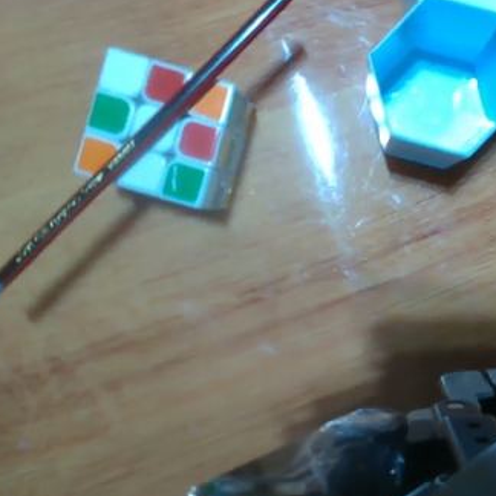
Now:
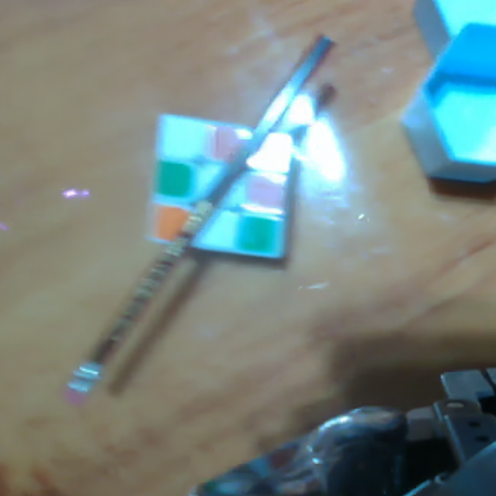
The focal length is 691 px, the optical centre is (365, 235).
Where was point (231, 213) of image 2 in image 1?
[161, 157]
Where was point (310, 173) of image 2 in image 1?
[263, 132]
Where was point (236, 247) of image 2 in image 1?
[161, 192]
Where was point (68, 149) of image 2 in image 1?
[23, 68]
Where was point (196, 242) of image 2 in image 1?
[121, 181]
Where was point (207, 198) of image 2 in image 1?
[134, 137]
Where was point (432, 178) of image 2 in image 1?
[387, 155]
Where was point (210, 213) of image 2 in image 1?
[136, 153]
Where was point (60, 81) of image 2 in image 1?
out of view
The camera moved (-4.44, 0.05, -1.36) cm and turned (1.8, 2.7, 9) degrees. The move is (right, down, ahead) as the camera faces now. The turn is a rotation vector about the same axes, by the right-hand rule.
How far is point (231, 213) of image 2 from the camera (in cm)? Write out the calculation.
Match in image 1: (161, 157)
Lens distortion: small
With the camera's turn undone = (161, 157) rotated by (-1.8, -2.7, -9) degrees = (118, 214)
Shift in x = 118 - 231 = -113 px
Pixels from centre = 118 - 365 = -247 px
Depth = (focal length * move right - pixels from centre * move ahead) / shift = (691 * (-4.44) - (-247) * (-1.36)) / (-113) = (-3068.04 - 335.92) / (-113) = -3403.96 / (-113) = 30.1 cm
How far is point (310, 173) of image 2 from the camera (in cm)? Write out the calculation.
Match in image 1: (263, 132)
Lens distortion: small
With the camera's turn undone = (263, 132) rotated by (-1.8, -2.7, -9) degrees = (217, 173)
Shift in x = 217 - 310 = -93 px
Pixels from centre = 217 - 365 = -148 px
Depth = (focal length * move right - pixels from centre * move ahead) / shift = (691 * (-4.44) - (-148) * (-1.36)) / (-93) = (-3068.04 - 201.28) / (-93) = -3269.32 / (-93) = 35.2 cm
